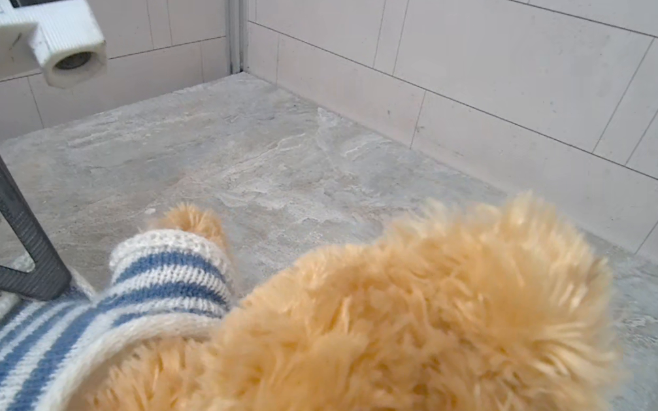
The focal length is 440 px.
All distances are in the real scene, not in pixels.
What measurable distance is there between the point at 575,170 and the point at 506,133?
96mm

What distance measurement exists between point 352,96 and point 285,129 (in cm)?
13.9

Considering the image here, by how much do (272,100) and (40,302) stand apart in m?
0.643

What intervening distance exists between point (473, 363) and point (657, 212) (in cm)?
57.9

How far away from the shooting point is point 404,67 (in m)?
0.707

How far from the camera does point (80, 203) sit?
0.497 metres

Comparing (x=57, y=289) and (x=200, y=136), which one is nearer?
(x=57, y=289)

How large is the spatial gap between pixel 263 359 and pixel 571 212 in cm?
61.6

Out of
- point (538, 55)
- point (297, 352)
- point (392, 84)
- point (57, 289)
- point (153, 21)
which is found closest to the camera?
point (297, 352)

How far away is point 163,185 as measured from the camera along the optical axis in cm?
54.6

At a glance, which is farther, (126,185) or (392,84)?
(392,84)

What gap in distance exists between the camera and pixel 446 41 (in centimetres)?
65.8

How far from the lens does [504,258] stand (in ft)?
0.322

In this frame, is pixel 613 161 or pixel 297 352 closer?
pixel 297 352

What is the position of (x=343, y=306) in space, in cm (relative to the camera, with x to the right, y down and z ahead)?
(0.3, 2.1, 9.4)

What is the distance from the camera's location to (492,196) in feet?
2.034

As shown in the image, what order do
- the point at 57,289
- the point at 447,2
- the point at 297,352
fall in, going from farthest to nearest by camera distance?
the point at 447,2, the point at 57,289, the point at 297,352

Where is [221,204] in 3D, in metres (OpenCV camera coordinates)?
(-0.131, 0.003, 0.527)

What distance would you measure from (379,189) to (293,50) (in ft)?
1.159

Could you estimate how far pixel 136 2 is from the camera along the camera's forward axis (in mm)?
749

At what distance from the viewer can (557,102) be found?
1.936 feet

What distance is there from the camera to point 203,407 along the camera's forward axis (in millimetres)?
86

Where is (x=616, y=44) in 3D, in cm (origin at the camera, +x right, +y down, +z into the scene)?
(30.8, -15.5, 54.0)
